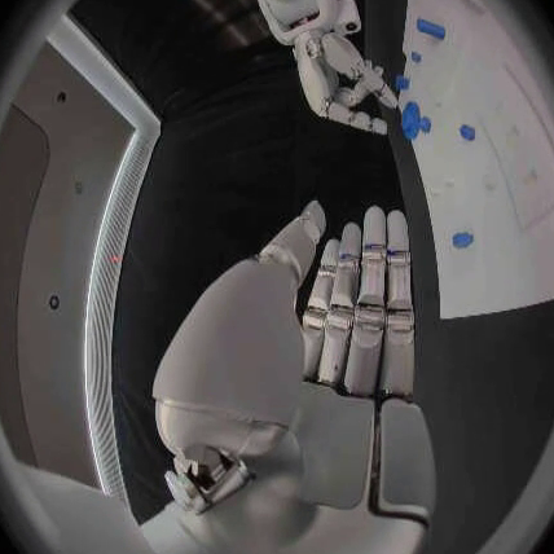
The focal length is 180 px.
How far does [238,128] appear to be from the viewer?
3.489 feet

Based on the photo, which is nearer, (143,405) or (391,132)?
(391,132)

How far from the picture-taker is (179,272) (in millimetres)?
947

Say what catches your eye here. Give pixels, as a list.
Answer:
- curved glowing white light strip (106, 291)

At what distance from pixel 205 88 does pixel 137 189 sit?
3.461 ft

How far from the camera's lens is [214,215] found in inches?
37.27

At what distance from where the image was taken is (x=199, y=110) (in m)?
1.352

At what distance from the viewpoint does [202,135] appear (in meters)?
1.214

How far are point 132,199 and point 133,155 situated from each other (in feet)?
1.447

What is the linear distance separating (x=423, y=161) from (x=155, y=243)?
1.429 m

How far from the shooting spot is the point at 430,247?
0.222m

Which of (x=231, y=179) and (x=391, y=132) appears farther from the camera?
(x=231, y=179)

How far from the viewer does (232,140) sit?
1.056m

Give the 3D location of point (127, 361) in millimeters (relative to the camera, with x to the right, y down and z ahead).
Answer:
(-1081, 490, 956)

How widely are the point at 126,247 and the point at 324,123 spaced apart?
177.7 cm

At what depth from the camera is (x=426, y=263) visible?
23.4 centimetres

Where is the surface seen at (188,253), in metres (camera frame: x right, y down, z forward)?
(-0.518, -0.111, 0.955)

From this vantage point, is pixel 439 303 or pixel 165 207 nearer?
pixel 439 303
